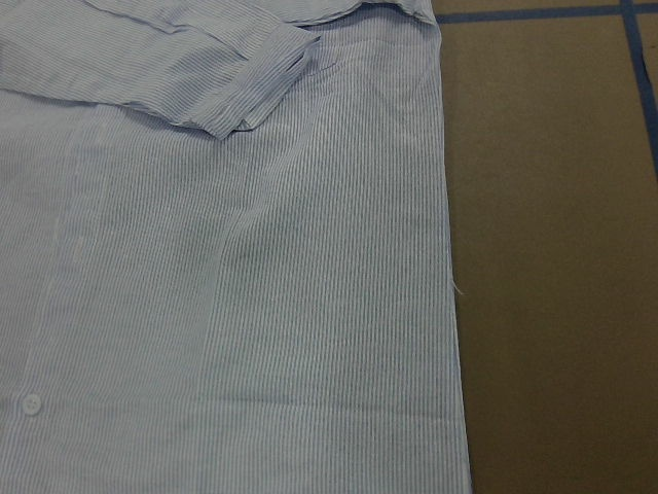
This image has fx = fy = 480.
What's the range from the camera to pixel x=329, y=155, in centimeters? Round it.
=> About 34 cm from the camera.
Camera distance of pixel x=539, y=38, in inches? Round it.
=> Depth: 14 in.
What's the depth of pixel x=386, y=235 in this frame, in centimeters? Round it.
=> Roughly 32 cm.
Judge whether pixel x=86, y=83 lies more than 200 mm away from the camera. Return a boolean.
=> True
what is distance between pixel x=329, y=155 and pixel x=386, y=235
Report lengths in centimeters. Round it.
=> About 7 cm apart.
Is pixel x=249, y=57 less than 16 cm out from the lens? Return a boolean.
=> False
